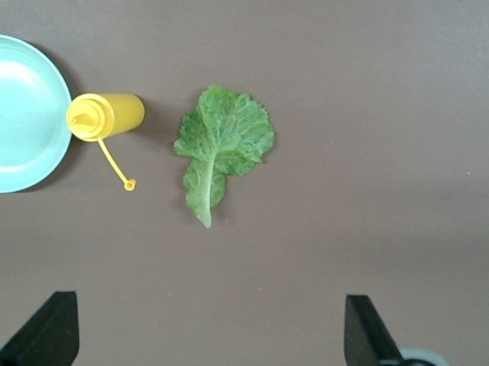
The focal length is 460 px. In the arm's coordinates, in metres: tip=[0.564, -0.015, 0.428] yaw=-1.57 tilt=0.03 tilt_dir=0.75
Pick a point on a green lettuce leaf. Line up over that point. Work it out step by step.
Green lettuce leaf: pixel (223, 144)
Spot straight below the gripper: (241, 156)
Gap right in the image ≈ -0.022 m
Gap up in the image ≈ 0.016 m
Image right, in the arm's axes = (cos(yaw), sin(yaw)) = (cos(-1.57), sin(-1.57)) = (0.001, -1.000)
Image up, in the arm's axes = (-sin(yaw), cos(yaw)) = (1.000, 0.001)
Move = gap right × image right + gap up × image up = -0.022 × (0.001, -1.000) + 0.016 × (1.000, 0.001) = (0.016, 0.022) m
Goal = tip + move = (0.564, -0.015) + (0.016, 0.022) = (0.580, 0.007) m
Distance to move = √(0.016² + 0.022²) = 0.027 m
Lined up already (within 0.02 m)? 0.027 ≥ 0.02, so no
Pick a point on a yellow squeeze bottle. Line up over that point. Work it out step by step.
Yellow squeeze bottle: pixel (105, 114)
Spot straight below the gripper: (241, 156)
Gap right in the image ≈ -0.129 m
Gap up in the image ≈ 0.058 m
Image right, in the arm's axes = (cos(yaw), sin(yaw)) = (cos(-1.57), sin(-1.57)) = (0.001, -1.000)
Image up, in the arm's axes = (-sin(yaw), cos(yaw)) = (1.000, 0.001)
Move = gap right × image right + gap up × image up = -0.129 × (0.001, -1.000) + 0.058 × (1.000, 0.001) = (0.058, 0.129) m
Goal = tip + move = (0.564, -0.015) + (0.058, 0.129) = (0.622, 0.114) m
Distance to move = √(0.058² + 0.129²) = 0.141 m
Lined up already (within 0.02 m)? 0.141 ≥ 0.02, so no
